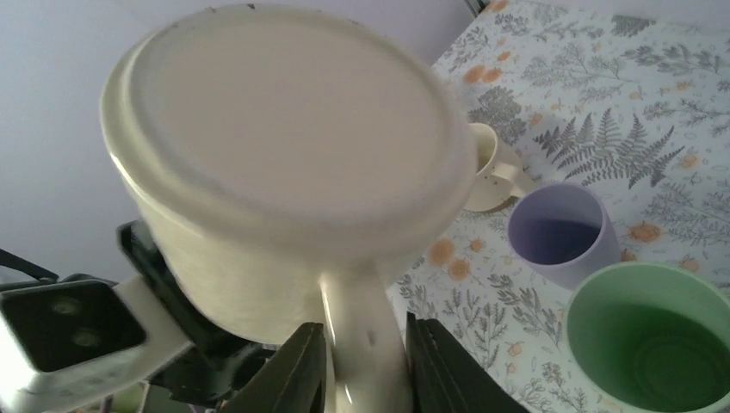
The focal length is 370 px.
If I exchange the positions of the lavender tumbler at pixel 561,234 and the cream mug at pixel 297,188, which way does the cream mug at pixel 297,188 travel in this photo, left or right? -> right
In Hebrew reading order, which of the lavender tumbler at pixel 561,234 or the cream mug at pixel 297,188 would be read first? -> the lavender tumbler
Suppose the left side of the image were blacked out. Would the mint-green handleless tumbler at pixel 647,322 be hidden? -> no
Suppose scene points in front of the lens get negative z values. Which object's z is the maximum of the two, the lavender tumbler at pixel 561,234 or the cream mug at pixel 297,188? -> the cream mug
